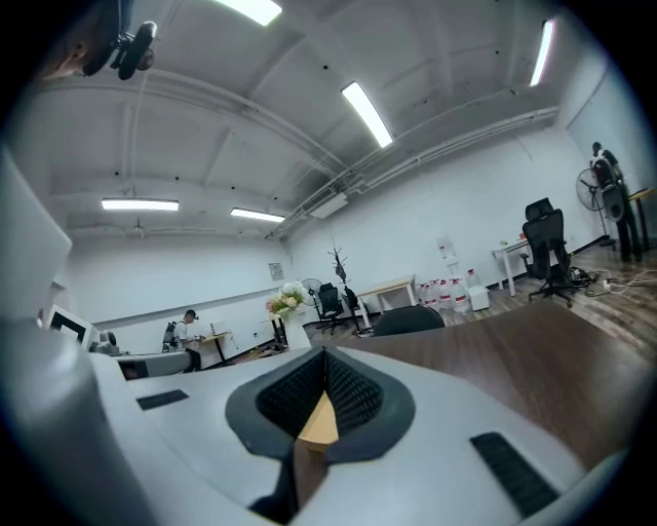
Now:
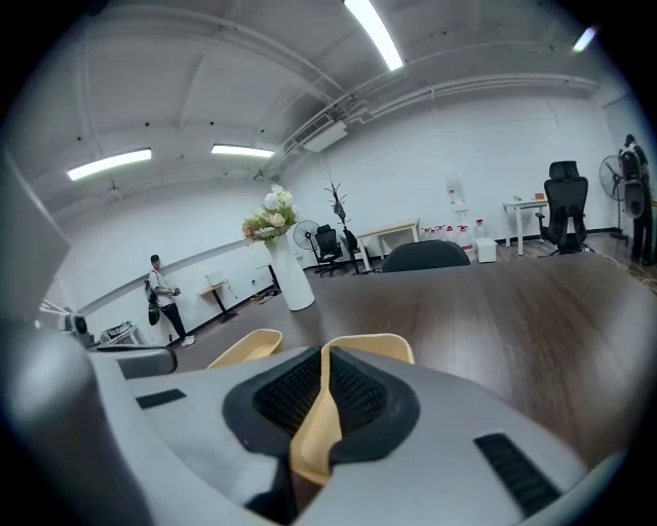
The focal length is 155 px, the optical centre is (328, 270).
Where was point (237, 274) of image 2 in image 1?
[241, 326]
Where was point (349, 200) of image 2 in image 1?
[349, 262]
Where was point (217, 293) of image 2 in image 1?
[218, 342]
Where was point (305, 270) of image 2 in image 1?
[306, 326]
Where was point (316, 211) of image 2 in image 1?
[319, 271]
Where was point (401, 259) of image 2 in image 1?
[390, 324]
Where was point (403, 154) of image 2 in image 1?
[396, 218]
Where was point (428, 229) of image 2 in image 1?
[423, 284]
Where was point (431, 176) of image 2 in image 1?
[422, 236]
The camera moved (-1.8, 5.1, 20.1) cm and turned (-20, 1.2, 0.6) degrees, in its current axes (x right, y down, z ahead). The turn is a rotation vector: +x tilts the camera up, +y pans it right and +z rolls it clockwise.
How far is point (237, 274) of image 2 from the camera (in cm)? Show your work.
Same point in image 1: (241, 326)
Lens distortion: too large to triangulate
Depth by eye ≈ 322.9 cm
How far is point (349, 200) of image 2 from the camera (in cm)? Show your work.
Same point in image 1: (349, 262)
Lens distortion: small
Corrected for the turn = (349, 262) rotated by (20, -1.2, -0.6) degrees = (347, 204)
Disparity in y = 204 − 200 = 4 px, too small to triangulate
Depth by eye ≈ 320.1 cm
